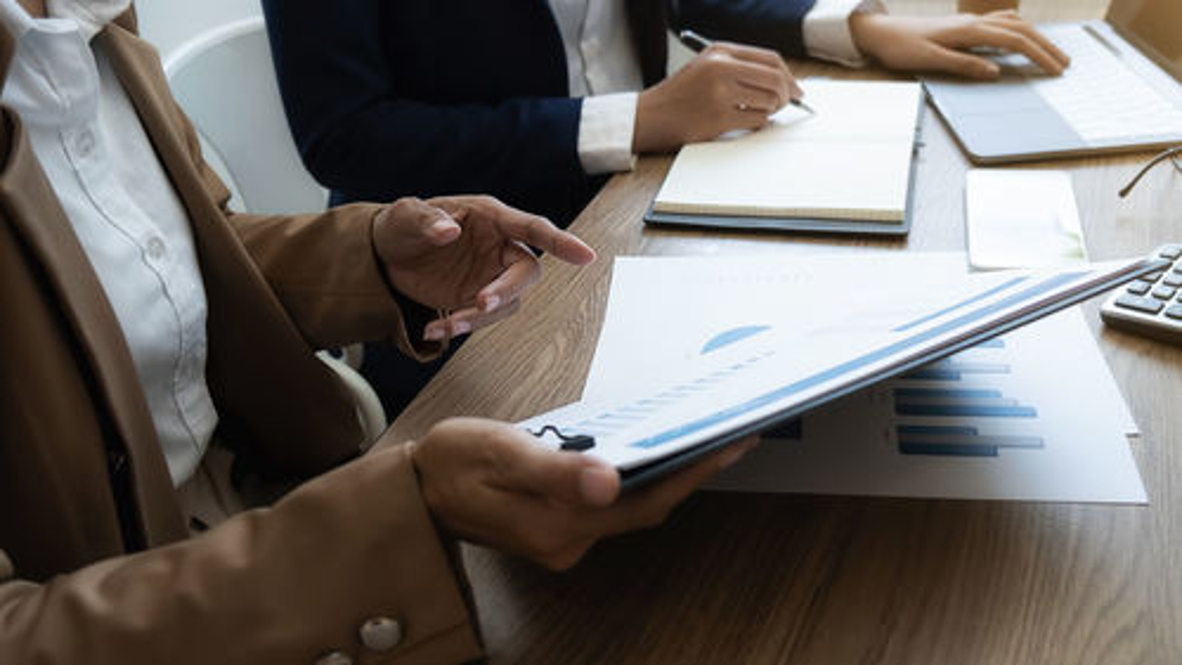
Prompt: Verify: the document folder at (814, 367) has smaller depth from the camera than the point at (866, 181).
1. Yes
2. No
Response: 1.

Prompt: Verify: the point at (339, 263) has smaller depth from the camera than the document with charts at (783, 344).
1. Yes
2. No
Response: 2.

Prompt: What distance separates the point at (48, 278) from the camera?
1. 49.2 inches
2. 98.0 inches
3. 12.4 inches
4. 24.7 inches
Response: 4.

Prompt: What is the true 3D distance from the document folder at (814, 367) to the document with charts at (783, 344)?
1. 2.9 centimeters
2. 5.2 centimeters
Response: 2.

